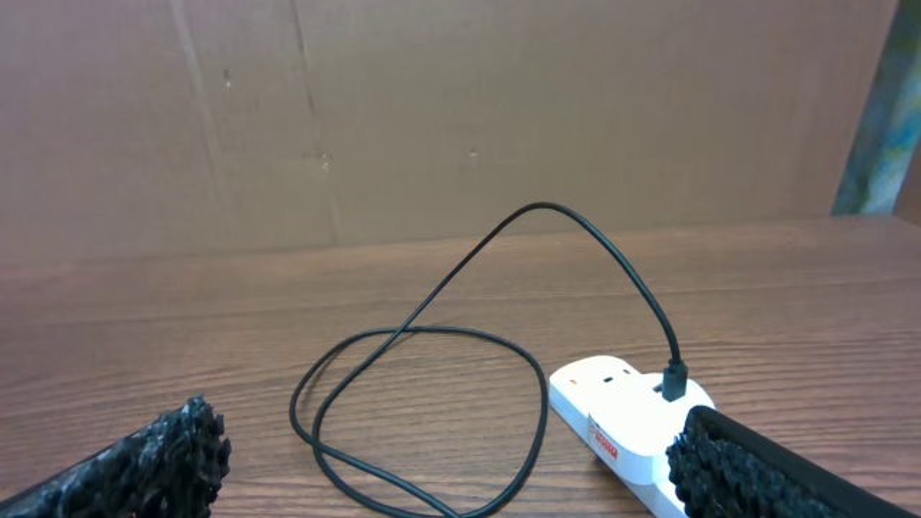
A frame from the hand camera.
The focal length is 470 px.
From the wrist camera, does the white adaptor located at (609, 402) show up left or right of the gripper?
Right.
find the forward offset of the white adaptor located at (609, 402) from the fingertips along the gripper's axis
About 0.133m.
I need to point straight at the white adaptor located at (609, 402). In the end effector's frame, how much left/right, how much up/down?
Right 0.085m; down 0.112m.
